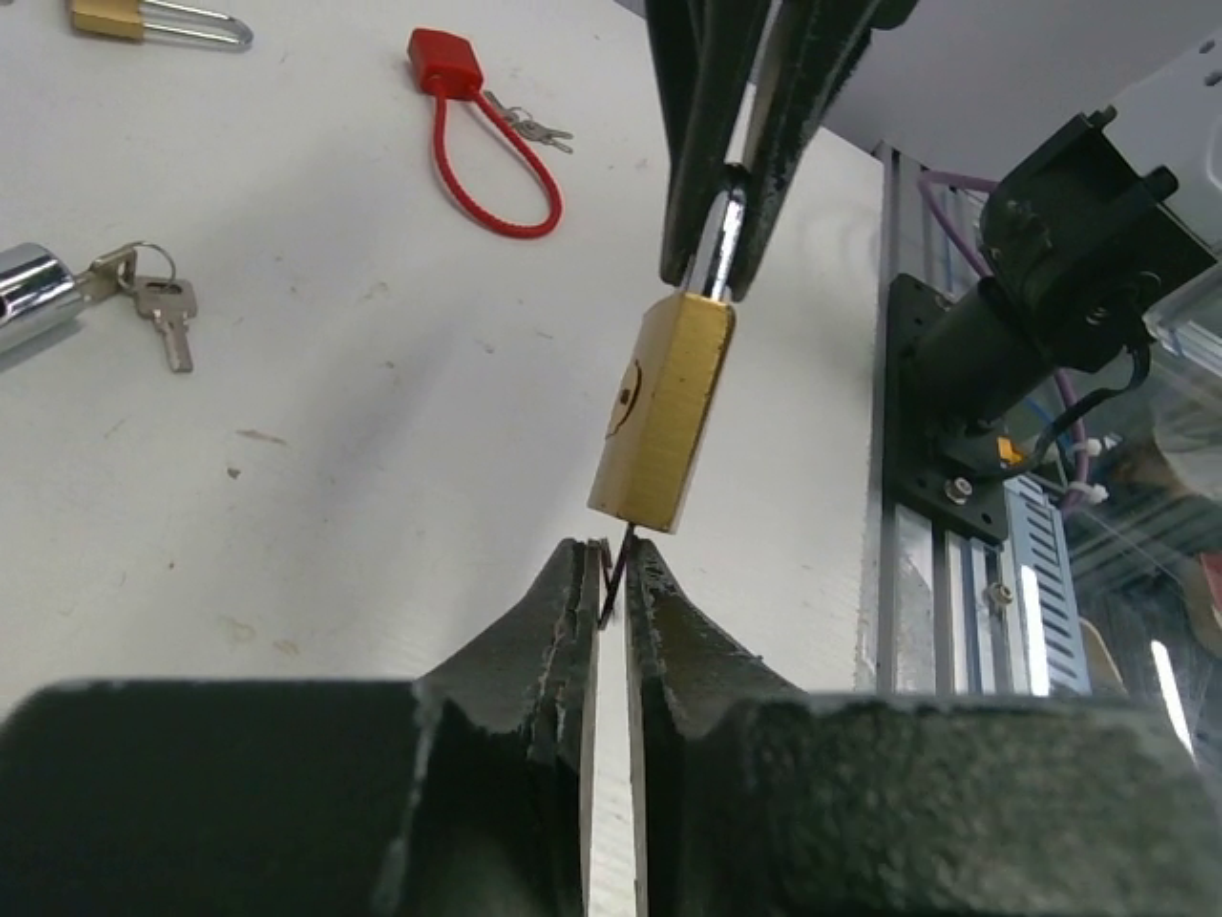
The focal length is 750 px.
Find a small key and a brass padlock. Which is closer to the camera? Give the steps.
Small key: at (167, 304), depth ~ 25.4 cm
Brass padlock: at (663, 400), depth ~ 12.2 cm
Comparison: 12.2 < 25.4
Answer: brass padlock
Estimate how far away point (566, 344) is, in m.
0.329
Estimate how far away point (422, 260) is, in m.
0.323
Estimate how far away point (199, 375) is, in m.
0.249
